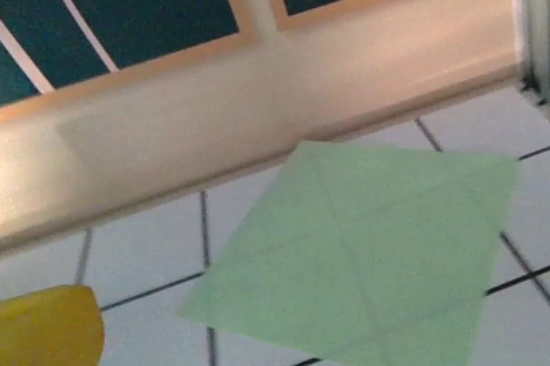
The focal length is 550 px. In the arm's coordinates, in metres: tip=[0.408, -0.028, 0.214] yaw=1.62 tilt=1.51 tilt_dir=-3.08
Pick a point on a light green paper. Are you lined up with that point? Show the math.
Light green paper: at (359, 262)
Going straight down, the gripper lands: below the picture
Gap right in the picture ≈ -0.042 m
Gap up in the picture ≈ 0.206 m
Picture right, in the arm's axes = (cos(yaw), sin(yaw)) = (cos(1.62), sin(1.62)) = (-0.049, 0.999)
Picture up, in the arm's axes = (-sin(yaw), cos(yaw)) = (-0.999, -0.049)
Move = gap right * picture right + gap up * picture up = -0.042 * (-0.049, 0.999) + 0.206 * (-0.999, -0.049) = (-0.204, -0.052) m
Goal = tip + move = (0.408, -0.028) + (-0.204, -0.052) = (0.204, -0.080) m
Length of the move = sqrt((-0.204)^2 + (-0.052)^2) = 0.211 m
Lined up (within 0.02 m)? 0.211 >= 0.02, so no
